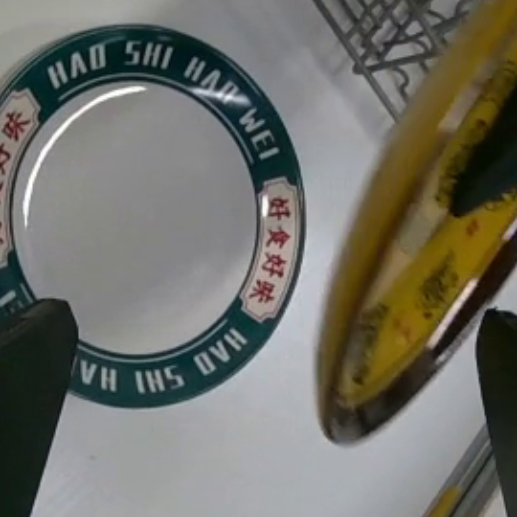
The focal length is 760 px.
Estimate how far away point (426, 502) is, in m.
0.515
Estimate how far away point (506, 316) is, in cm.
13.7
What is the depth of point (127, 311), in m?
0.359
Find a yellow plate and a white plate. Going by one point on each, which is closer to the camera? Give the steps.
Yellow plate: at (422, 269), depth ~ 21.0 cm
White plate: at (133, 182), depth ~ 36.2 cm
Depths: 21.0 < 36.2
Closer: yellow plate
